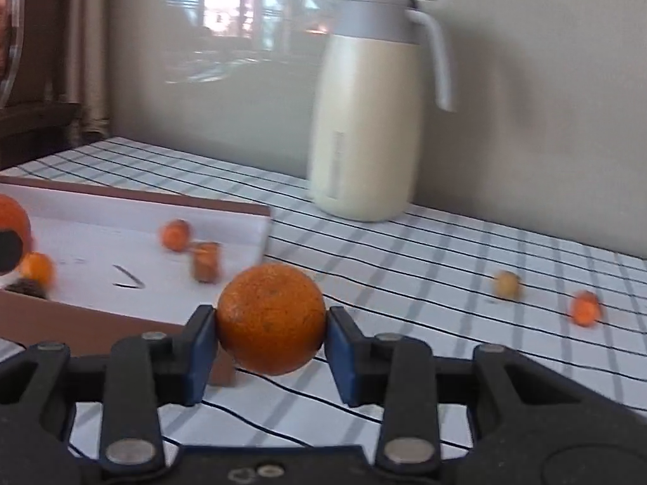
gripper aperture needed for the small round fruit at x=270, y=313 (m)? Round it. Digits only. 0.03
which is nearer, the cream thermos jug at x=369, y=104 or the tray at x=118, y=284 tray
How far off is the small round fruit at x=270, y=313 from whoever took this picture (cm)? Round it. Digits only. 13
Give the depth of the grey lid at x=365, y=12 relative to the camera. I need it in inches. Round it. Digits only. 19
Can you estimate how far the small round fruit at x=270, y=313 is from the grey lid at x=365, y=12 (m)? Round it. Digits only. 0.45
